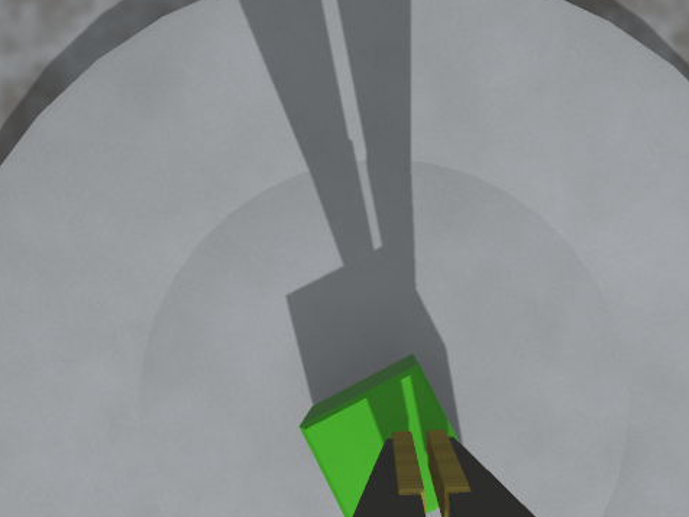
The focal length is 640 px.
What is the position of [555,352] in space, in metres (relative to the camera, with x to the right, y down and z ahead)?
(0.067, 0.030, 0.200)

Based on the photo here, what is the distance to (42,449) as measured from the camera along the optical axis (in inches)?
7.84

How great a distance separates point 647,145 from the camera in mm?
192

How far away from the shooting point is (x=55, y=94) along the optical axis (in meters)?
0.219

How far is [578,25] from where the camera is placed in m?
0.191

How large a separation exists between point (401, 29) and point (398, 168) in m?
0.042

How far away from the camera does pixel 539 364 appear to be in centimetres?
20.0

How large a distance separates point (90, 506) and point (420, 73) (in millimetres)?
167

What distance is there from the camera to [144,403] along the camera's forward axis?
20.6 centimetres

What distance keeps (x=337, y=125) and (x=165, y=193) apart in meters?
0.058

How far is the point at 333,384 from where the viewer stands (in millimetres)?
203

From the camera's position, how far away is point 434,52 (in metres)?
0.199

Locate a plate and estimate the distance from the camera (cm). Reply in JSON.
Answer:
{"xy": [345, 252], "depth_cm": 20.6}

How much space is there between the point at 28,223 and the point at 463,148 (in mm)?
135

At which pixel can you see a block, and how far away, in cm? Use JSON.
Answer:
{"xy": [371, 425], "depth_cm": 16.7}

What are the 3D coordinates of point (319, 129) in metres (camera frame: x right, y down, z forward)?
(-0.008, -0.041, 0.206)
